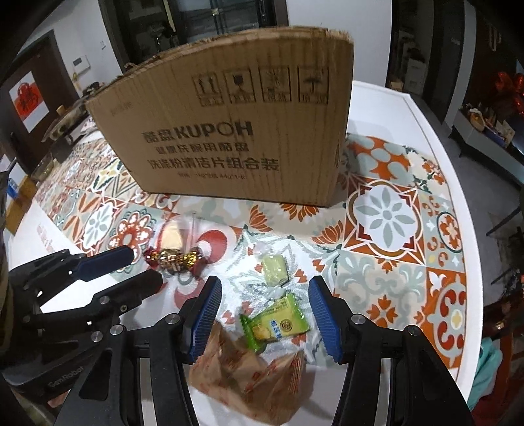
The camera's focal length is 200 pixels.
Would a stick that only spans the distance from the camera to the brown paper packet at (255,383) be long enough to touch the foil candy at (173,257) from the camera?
no
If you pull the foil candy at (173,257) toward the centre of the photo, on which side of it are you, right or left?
right
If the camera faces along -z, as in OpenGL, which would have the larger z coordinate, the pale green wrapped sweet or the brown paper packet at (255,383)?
the brown paper packet
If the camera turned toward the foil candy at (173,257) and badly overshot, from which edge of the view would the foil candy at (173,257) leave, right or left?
right
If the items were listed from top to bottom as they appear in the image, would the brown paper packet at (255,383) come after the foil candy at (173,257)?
yes
